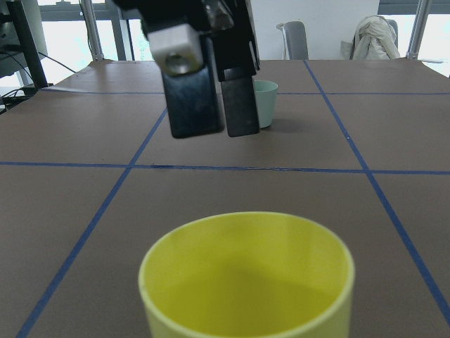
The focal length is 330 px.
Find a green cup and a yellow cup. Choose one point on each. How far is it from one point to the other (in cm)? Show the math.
Green cup: pixel (266, 89), depth ~ 69.3 cm
Yellow cup: pixel (271, 274), depth ~ 14.8 cm
Gap in the image plane ~ 22.8 cm
Depth gap = 69.3 - 14.8 = 54.5 cm
Straight-line distance = sqrt(gap in the image plane**2 + depth gap**2) = sqrt(22.8**2 + 54.5**2) = 59.1 cm
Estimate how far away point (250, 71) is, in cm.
24.9
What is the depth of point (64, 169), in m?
0.561
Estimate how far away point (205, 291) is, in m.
0.149
